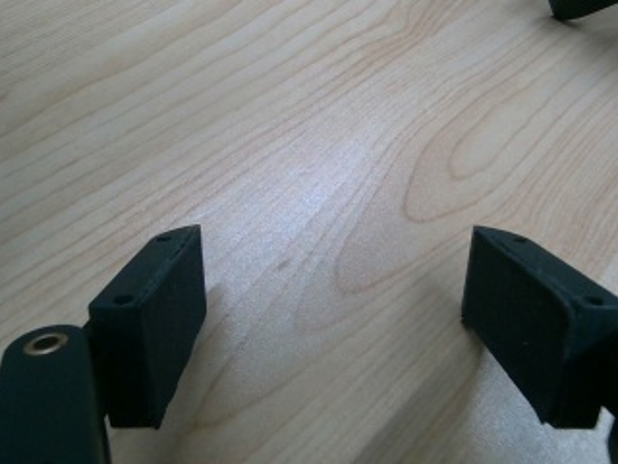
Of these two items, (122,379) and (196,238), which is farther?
(196,238)

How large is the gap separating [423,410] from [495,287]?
0.113 ft

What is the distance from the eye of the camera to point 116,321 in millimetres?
61

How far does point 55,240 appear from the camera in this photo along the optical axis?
114mm

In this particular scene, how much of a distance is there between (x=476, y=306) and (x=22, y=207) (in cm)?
12.4

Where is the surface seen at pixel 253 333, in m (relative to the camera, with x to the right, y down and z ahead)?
(-0.014, 0.025, 0.103)

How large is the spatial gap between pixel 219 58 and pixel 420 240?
0.10 m

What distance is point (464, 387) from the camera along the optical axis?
0.324 ft

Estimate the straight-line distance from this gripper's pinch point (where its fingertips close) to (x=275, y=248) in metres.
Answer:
0.01

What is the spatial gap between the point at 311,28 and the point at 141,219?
101mm

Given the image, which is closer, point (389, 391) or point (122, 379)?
point (122, 379)

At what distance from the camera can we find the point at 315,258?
0.11 meters

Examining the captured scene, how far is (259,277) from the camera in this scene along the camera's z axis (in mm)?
111

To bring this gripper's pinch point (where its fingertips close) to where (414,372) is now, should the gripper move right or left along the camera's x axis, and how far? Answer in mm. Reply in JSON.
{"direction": "right", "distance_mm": 19}

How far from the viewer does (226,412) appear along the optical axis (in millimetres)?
94

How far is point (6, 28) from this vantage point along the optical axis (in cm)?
15.9

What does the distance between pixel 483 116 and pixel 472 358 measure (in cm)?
8.2

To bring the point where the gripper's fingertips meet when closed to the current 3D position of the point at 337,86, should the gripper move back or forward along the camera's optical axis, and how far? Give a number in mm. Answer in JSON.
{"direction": "forward", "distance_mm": 34}

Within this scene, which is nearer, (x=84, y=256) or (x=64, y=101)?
(x=84, y=256)

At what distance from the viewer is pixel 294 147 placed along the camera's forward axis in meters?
0.13

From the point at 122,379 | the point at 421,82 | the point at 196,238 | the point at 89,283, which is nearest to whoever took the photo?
the point at 122,379

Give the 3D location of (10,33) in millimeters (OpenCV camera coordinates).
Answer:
(-116, -77, 158)

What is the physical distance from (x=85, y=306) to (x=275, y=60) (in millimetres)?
105

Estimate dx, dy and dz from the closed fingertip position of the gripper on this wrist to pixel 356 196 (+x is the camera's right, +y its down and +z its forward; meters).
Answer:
(0.008, -0.018, 0.011)

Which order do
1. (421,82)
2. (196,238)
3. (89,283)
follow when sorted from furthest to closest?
(421,82) → (89,283) → (196,238)

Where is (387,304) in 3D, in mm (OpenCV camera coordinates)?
(20, 19, 108)

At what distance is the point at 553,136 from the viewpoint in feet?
0.46
